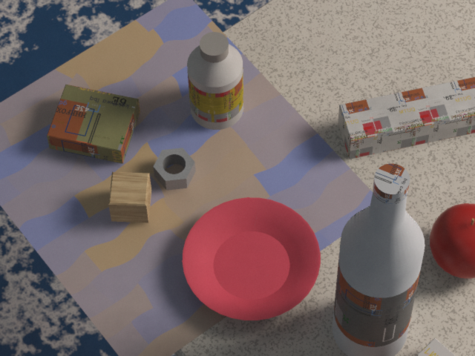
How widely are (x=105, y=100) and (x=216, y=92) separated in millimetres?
132

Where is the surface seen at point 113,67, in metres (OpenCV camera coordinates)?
(-0.138, -0.124, 1.694)

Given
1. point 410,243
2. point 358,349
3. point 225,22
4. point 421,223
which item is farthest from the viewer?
point 225,22

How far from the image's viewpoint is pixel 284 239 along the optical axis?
1574 millimetres

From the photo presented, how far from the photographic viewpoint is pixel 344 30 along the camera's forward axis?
171.6 cm

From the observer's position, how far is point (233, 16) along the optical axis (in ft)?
9.079

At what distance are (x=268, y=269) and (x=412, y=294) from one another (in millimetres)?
200

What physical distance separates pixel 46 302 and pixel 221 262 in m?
0.971

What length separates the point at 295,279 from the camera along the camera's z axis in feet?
5.077

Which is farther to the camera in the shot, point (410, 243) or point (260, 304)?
point (260, 304)

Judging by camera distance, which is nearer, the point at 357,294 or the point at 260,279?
the point at 357,294

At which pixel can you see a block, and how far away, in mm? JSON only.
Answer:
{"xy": [130, 197], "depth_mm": 1565}

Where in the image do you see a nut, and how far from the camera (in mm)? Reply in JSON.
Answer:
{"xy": [170, 159], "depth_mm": 1620}

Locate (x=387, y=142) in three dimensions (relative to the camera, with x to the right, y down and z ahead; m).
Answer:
(0.160, -0.038, 1.616)

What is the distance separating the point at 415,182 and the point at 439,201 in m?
0.034

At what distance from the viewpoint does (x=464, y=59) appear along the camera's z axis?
1693 mm

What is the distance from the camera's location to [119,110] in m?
1.633

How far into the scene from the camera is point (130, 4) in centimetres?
278.4

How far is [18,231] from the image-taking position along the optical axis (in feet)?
8.362
